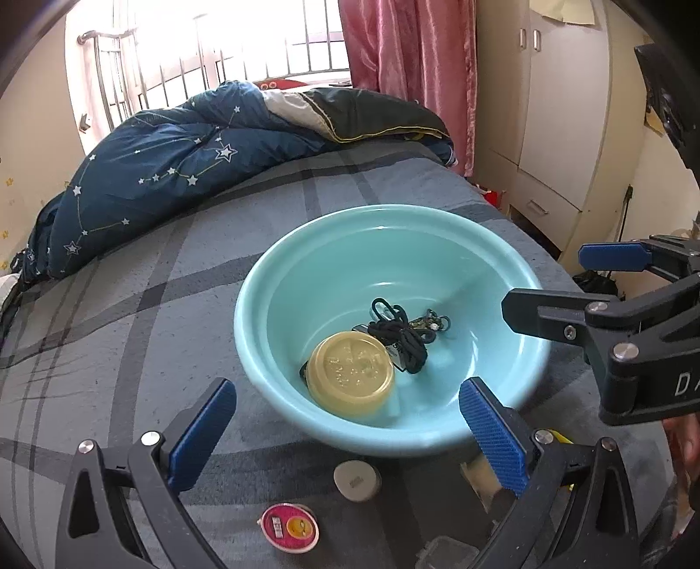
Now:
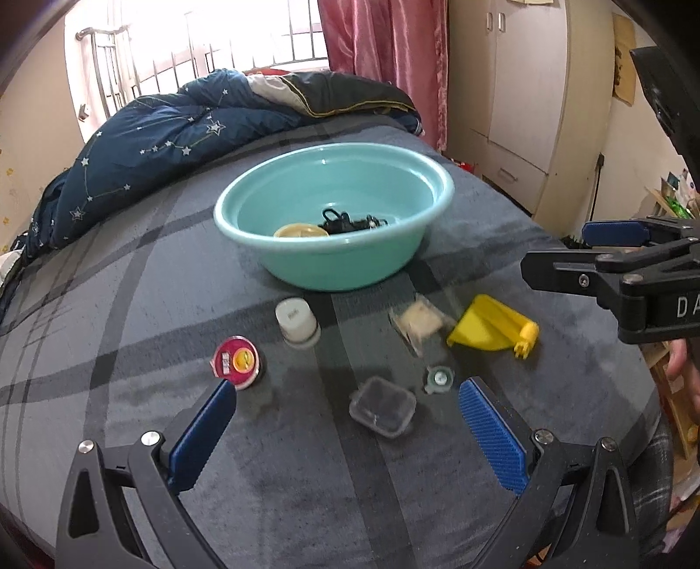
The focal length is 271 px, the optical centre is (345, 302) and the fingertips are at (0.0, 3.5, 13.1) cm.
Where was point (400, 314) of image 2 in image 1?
[472, 468]
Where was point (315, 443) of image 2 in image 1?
out of view
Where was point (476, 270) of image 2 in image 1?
[542, 388]
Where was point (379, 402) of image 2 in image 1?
[445, 559]
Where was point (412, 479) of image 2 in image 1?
out of view
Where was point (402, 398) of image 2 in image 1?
[467, 553]
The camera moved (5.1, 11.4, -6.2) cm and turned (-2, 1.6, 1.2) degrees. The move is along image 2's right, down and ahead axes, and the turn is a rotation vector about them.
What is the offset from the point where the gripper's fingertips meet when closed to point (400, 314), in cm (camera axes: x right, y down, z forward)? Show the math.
In image 1: (472, 468)
Lens distortion: too large to triangulate
Depth by eye ≈ 25.7 cm
Right of the camera = (x - centre x) * depth / focal length = (400 - 345) * 25.7 / 271 = 5.2 cm
Down from the camera = (y - centre y) * depth / focal length = (314 - 302) * 25.7 / 271 = 1.1 cm
From the fingertips = (right, down, depth) - fingertips = (5.2, 1.1, 25.7) - (0.0, 3.5, 13.1) = (5.2, -2.4, 12.6) cm
If I closed now, would that point be between the fingertips? no
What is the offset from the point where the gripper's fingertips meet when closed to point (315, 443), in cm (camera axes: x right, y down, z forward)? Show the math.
In image 1: out of view, so can't triangulate
Depth by eye ≈ 18.5 cm
Right of the camera ≈ -2.3 cm
Down from the camera ≈ 10.7 cm
From the fingertips = (right, down, depth) - fingertips = (-2.3, 10.7, 18.5) - (0.0, 3.5, 13.1) = (-2.3, 7.2, 5.4) cm
If I closed now, would that point be between the fingertips? no
